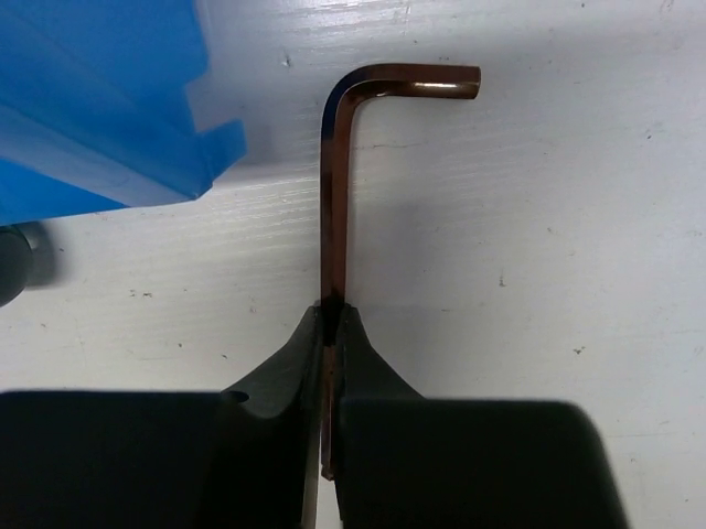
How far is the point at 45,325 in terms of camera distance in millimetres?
157

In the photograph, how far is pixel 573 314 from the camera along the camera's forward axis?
0.477ft

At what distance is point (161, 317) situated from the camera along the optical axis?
0.153m

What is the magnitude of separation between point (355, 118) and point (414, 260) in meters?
0.047

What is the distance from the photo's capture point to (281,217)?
0.134 meters

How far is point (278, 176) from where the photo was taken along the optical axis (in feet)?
0.419

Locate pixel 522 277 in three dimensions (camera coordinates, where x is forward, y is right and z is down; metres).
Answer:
(0.140, 0.055, 0.002)

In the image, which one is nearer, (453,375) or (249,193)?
(249,193)

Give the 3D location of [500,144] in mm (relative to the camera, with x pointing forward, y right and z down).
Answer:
(121, 41, -35)

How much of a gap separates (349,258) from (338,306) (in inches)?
0.69

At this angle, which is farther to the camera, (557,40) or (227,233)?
(227,233)

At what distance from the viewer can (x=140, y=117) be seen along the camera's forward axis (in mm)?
59

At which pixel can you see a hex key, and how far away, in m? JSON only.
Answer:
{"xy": [329, 187], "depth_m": 0.127}

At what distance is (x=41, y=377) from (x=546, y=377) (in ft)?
0.639

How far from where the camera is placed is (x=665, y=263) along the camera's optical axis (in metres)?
0.135

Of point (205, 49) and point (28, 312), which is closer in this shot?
point (205, 49)

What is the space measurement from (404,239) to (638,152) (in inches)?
2.75

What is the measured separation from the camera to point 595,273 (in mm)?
138
